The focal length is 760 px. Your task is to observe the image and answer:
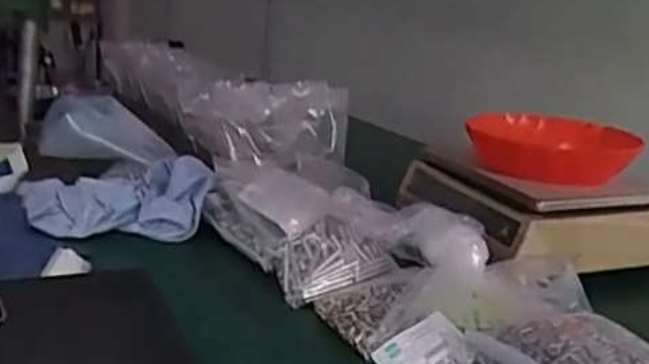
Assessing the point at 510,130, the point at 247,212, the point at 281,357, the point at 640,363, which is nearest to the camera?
the point at 640,363

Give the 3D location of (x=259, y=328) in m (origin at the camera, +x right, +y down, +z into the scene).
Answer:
(-0.066, 0.150, 0.768)

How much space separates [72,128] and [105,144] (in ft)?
0.17

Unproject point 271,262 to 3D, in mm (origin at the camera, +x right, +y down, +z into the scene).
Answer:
(-60, 92, 862)

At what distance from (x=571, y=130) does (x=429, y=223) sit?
0.37m

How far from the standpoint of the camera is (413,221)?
2.738 feet

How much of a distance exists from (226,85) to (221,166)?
26.4cm

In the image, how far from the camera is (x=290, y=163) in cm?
102.4

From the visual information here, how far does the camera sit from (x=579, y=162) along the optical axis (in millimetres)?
976

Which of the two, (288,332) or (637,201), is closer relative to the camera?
(288,332)

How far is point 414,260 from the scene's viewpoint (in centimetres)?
83.4

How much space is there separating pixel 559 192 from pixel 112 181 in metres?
0.60

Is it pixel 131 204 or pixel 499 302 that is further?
pixel 131 204

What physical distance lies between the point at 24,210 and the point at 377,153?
30.00 inches

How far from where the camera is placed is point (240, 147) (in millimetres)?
1143

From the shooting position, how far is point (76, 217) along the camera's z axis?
0.95 m

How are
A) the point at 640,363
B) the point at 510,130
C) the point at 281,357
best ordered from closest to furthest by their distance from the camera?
the point at 640,363
the point at 281,357
the point at 510,130

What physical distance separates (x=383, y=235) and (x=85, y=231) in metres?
0.37

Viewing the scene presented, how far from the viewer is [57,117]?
1.03 meters

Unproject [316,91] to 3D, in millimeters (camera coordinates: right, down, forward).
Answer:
(-13, -138, 1161)

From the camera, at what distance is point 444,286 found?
2.509ft

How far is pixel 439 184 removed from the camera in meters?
1.03

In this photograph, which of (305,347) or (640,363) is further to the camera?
(305,347)
